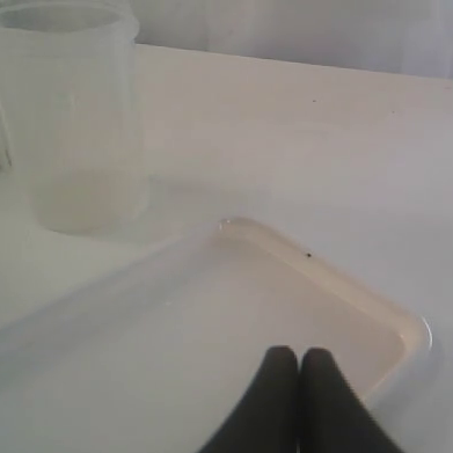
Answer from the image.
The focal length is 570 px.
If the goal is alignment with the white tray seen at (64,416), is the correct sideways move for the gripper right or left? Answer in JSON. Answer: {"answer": "left"}
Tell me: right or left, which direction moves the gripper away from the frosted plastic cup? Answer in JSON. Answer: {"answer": "right"}
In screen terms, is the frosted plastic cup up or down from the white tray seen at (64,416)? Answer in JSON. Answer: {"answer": "up"}
